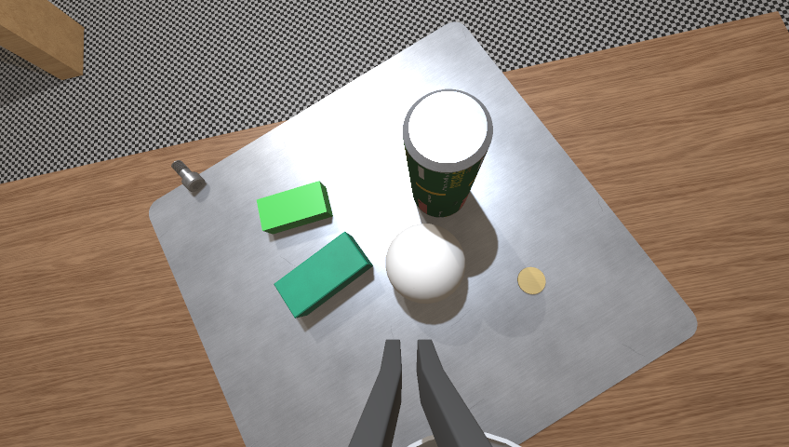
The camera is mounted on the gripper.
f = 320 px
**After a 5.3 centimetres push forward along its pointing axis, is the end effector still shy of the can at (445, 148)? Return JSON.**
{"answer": true}

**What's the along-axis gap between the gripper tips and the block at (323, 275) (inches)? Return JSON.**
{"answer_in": 5.6}

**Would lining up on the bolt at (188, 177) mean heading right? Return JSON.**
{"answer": false}

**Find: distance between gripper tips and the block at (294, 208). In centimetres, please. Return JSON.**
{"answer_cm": 20.8}

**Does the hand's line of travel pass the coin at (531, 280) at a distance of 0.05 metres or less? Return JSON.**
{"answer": false}

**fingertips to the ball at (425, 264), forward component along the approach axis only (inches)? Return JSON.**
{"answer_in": 4.1}

